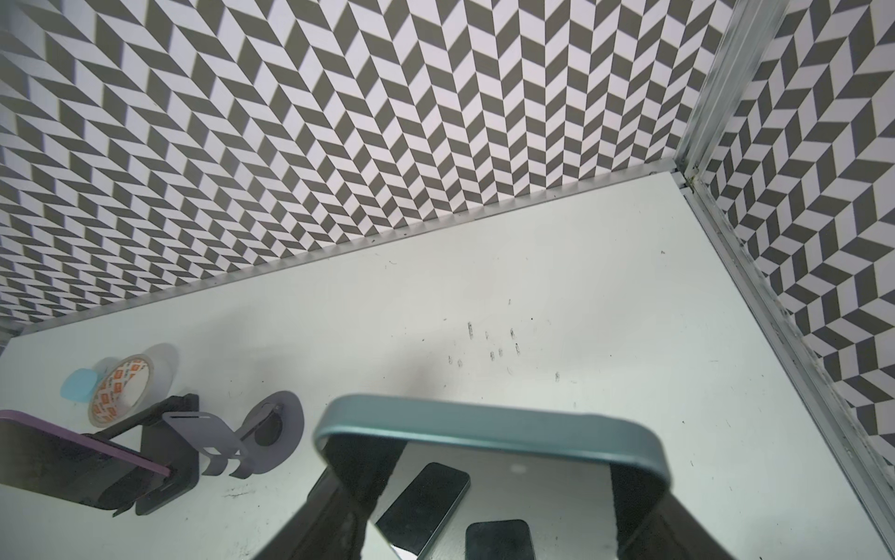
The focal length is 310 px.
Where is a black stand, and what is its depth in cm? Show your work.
Location: (166, 448)
Edges: (141, 412), (178, 495)
Size in the image = sqrt((178 - 141)^2 + (495 - 412)^2) = 91 px
Physical size ≈ 10.7 cm
Depth = focal length * physical size / size in the image = 310 * 10.7 / 91 = 36.5 cm
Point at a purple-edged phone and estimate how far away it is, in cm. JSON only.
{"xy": [113, 475], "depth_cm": 31.8}
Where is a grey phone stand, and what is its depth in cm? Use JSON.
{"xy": [262, 444], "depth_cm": 36.2}
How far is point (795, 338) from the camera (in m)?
0.352
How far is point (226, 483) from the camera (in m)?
0.353
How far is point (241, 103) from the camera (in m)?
0.322
